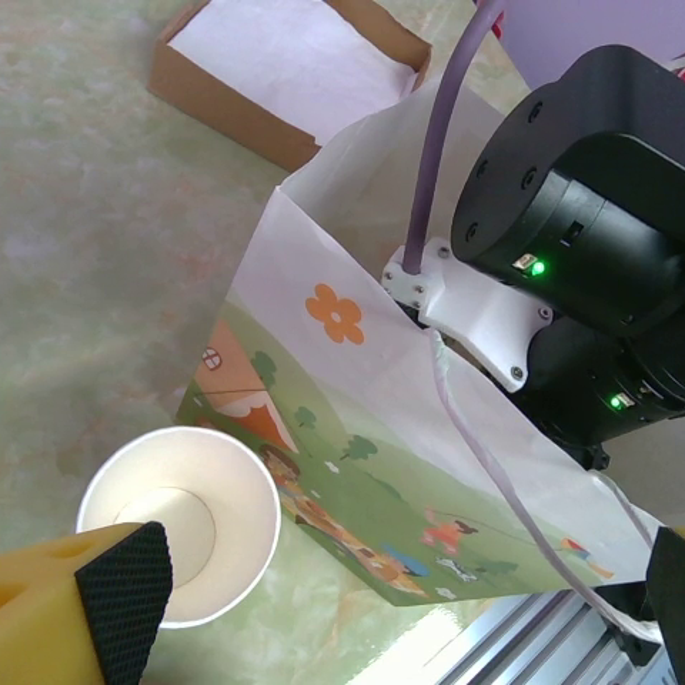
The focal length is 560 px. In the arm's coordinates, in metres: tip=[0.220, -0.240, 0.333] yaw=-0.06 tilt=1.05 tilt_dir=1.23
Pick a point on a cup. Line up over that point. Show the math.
Cup: at (196, 481)
Going straight down, the gripper lands at: (194, 588)
Offset right in the image ≈ -0.009 m
Offset up in the image ≈ 0.060 m
Image right, in the arm's axes = (cos(yaw), sin(yaw)) = (cos(-0.06), sin(-0.06)) = (0.998, -0.060)
Image up, in the arm's axes = (-sin(yaw), cos(yaw)) = (0.060, 0.998)
Move = offset right * image right + offset up * image up = -0.009 * (0.998, -0.060) + 0.060 * (0.060, 0.998) = (-0.005, 0.060) m
New position = tip + move = (0.220, -0.240) + (-0.005, 0.060) = (0.215, -0.180) m
Length of the move = sqrt((-0.005)^2 + 0.060^2) = 0.060 m
Lined up to begin with (within 0.02 m)? 0.060 >= 0.02, so no
